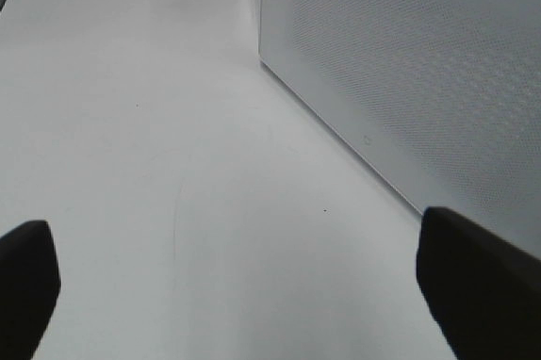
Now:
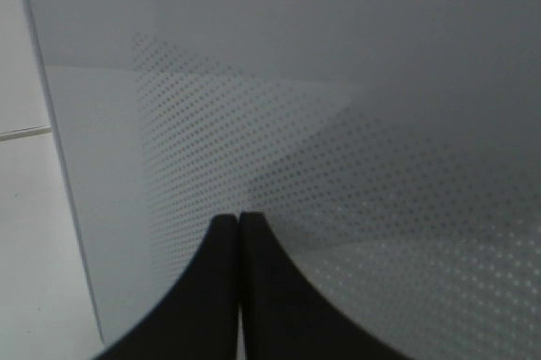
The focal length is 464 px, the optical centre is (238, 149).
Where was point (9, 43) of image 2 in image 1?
out of view
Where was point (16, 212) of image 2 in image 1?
out of view
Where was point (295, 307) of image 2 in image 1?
on the gripper
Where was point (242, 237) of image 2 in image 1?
on the gripper
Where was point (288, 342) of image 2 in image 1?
on the gripper
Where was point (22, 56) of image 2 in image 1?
out of view
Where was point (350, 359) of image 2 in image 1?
on the gripper
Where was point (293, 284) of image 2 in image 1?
on the gripper
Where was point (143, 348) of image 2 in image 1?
on the gripper
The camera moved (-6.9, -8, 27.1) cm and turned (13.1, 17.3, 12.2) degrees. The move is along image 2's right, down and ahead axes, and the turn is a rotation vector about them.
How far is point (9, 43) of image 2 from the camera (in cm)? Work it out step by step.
Match in image 1: out of view, so can't triangulate
Estimated depth ~ 58.6 cm
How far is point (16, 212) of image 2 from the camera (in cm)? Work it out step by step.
Match in image 1: out of view, so can't triangulate
Estimated depth ~ 35.1 cm
